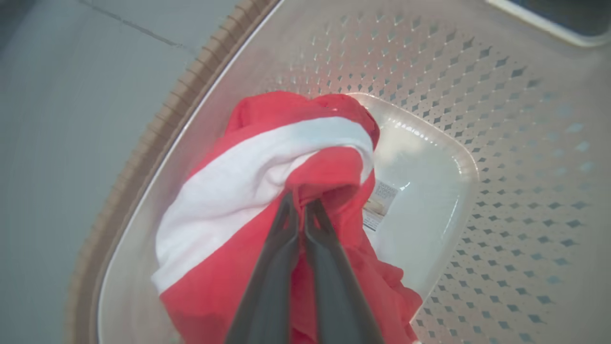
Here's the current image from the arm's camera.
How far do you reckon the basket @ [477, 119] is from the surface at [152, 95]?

351 millimetres.

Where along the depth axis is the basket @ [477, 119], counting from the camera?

186 millimetres.

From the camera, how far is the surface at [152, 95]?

291 millimetres.

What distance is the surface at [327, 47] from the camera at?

175 millimetres.

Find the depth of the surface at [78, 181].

278 millimetres.

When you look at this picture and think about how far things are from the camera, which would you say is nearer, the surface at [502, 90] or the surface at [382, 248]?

The surface at [502, 90].

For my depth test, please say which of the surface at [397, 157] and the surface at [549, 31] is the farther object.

The surface at [397, 157].

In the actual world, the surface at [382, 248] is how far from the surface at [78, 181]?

363 millimetres.

